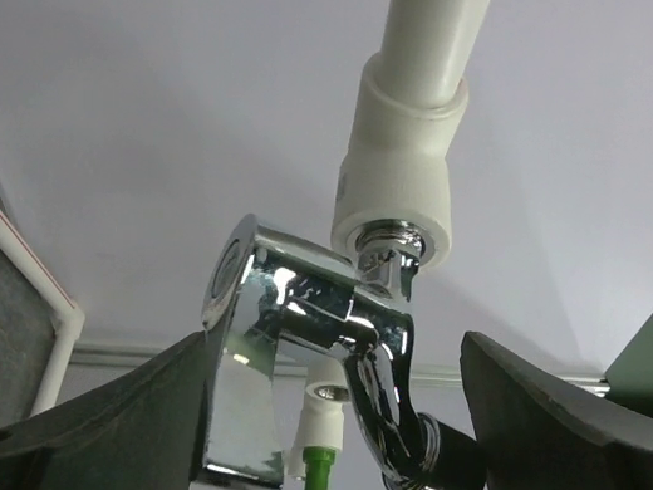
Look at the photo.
**Question:** Taking the top-left corner as the origin, which would have the minimum y pixel coordinate, the silver faucet at 286,294 or the white pipe at 440,4?
**Answer:** The white pipe

**Question:** If you extend the line from the silver faucet at 286,294 through the white pipe at 440,4 beyond the white pipe at 440,4, does it keep heading left or right horizontally?
**Answer:** Right

**Question:** Suppose the white pipe at 440,4 leans over sideways onto the silver faucet at 286,294. Which side of the white pipe at 440,4 should be propped, left or right, camera's view?
**Answer:** Left

